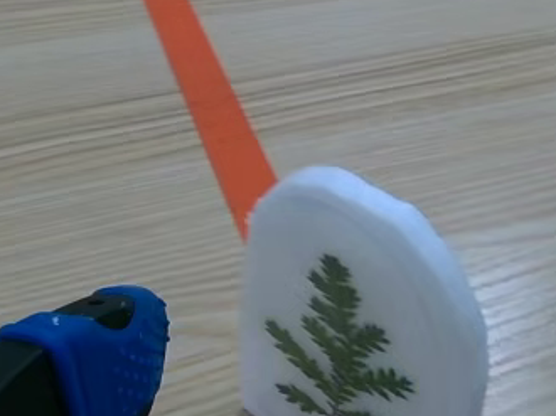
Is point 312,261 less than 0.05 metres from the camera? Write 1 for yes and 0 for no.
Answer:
0
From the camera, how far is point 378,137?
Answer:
Roughly 0.253 metres.
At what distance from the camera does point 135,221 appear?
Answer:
The camera is 0.220 metres from point 135,221.
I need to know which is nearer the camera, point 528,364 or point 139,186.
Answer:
Point 528,364, by the look of it.
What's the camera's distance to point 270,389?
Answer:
I'd estimate 0.152 metres.
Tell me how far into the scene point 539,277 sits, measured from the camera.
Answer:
The depth is 0.206 metres.
